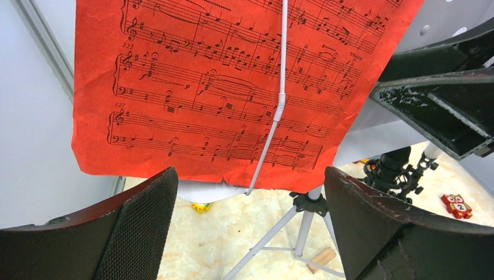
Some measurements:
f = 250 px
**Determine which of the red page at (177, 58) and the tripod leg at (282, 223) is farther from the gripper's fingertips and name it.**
tripod leg

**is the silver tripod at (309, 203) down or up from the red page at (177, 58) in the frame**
down

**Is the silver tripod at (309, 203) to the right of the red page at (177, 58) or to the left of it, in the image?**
right

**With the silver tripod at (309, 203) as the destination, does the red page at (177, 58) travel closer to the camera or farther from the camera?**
farther

